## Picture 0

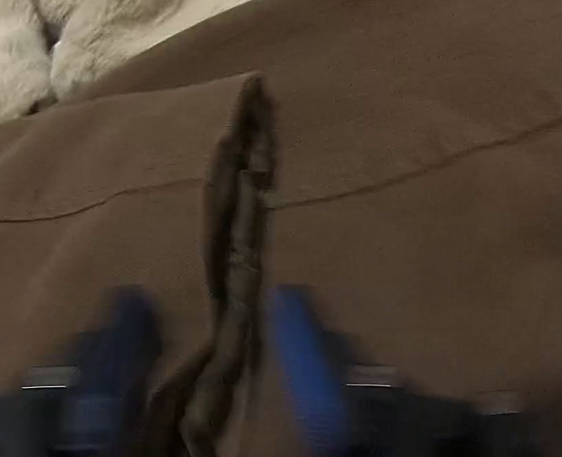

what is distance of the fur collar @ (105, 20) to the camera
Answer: 18.2 cm
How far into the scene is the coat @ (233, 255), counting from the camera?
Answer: 12.4 cm
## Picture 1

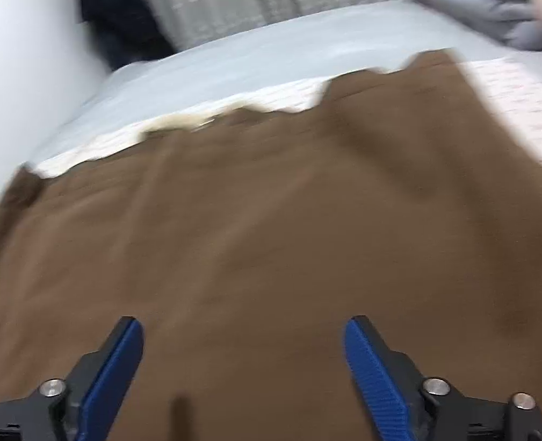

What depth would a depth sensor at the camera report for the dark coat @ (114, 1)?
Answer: 165.1 cm
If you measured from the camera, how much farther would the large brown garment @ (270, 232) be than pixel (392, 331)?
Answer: 7.0 cm
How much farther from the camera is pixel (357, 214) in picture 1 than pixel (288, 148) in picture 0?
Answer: 6.2 cm
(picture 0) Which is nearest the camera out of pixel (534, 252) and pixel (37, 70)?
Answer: Pixel (534, 252)
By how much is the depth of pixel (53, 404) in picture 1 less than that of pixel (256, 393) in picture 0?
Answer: 4.9 cm
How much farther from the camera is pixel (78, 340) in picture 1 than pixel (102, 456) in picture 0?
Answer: 12.3 cm
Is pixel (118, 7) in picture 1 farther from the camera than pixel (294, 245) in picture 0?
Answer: Yes
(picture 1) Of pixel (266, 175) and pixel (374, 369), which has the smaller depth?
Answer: Pixel (374, 369)
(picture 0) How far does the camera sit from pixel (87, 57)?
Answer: 18.0 cm
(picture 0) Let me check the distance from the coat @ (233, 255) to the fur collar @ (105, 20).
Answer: 14.6 cm
